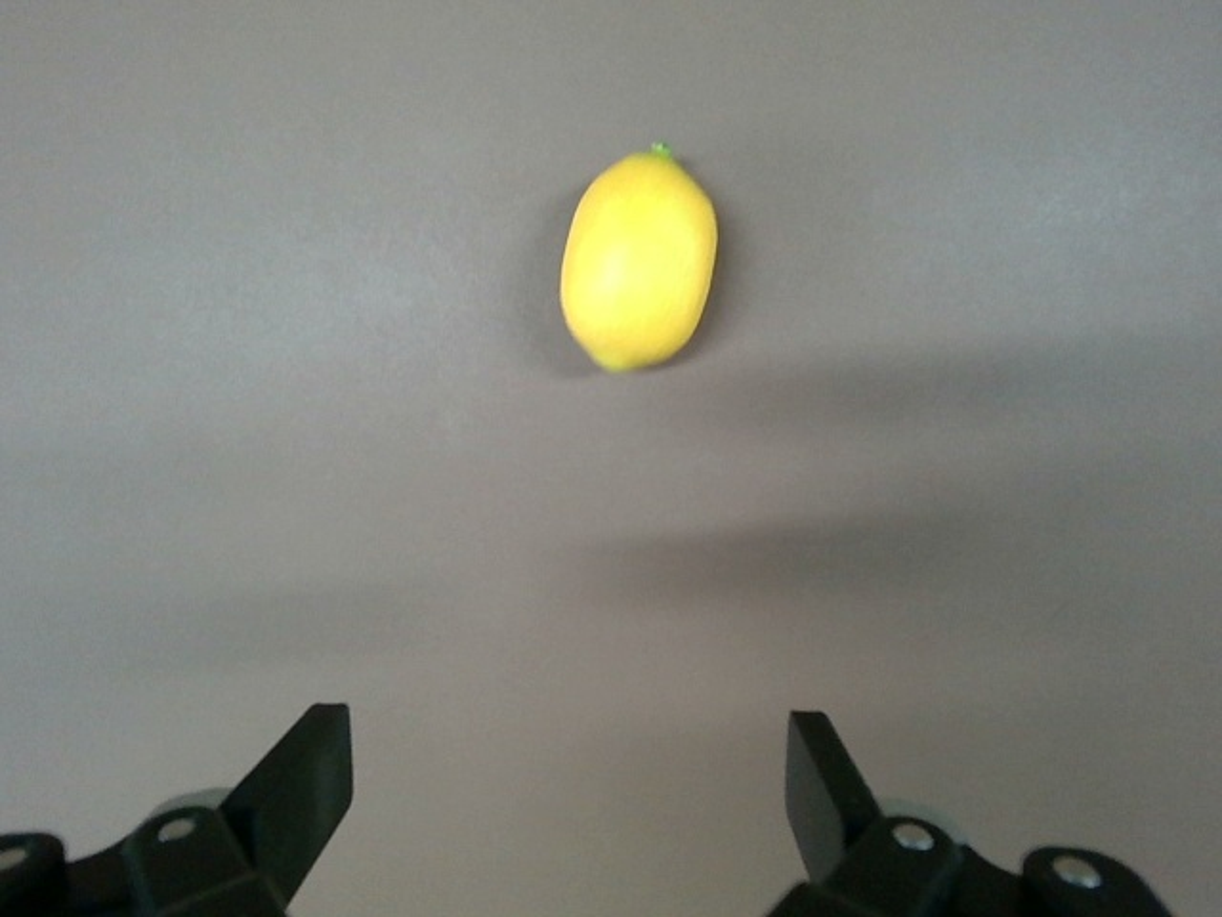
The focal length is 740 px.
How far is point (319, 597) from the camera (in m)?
0.369
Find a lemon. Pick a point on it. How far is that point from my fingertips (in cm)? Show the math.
Where the fingertips would meet: at (570, 746), depth ≈ 16.4 cm
Lemon: at (640, 264), depth ≈ 27.3 cm
Ahead = object depth - fingertip depth = 27.3 - 16.4 = 10.9 cm
Right of the fingertips ≈ 1.9 cm
Down from the fingertips ≈ -13.7 cm
Distance = √(ahead² + right² + down²) = √(10.9² + 1.9² + (-13.7)²) = 17.6 cm
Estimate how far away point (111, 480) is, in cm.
35.9
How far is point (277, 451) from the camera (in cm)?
35.6
